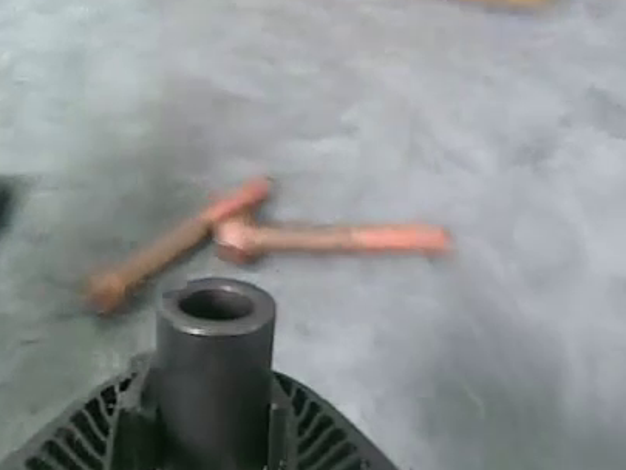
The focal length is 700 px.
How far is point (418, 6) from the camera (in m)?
0.269
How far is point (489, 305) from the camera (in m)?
0.221
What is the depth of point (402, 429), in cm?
21.3
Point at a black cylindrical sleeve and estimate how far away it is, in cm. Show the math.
Position in the image: (214, 361)
Endpoints: (151, 391), (269, 400)
Size in the image = sqrt((269 - 151)^2 + (400 - 391)^2) = 118 px
Actual size: about 2.0 cm
Depth = focal length * actual size / size in the image = 700 * 2.0 / 118 = 11.9 cm
